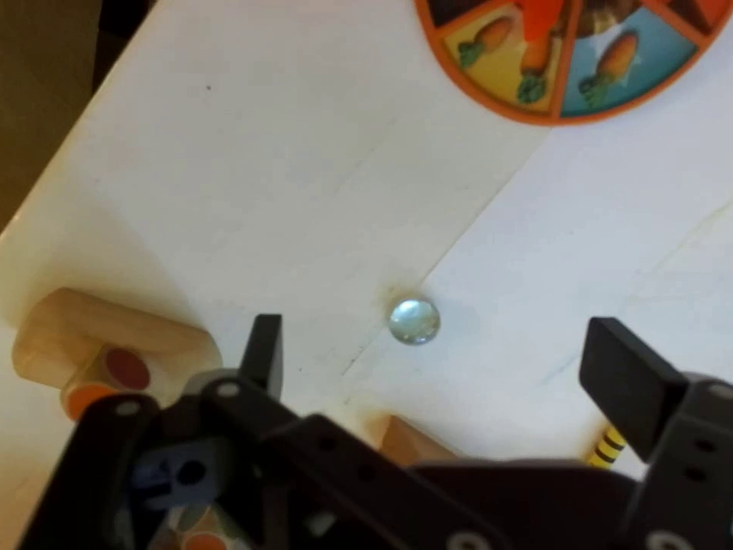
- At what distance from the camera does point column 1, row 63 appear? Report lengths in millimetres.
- around 1043 mm
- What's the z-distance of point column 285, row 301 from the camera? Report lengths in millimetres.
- around 198 mm
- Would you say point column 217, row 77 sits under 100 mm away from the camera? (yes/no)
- no
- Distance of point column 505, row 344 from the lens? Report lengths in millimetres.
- around 213 mm
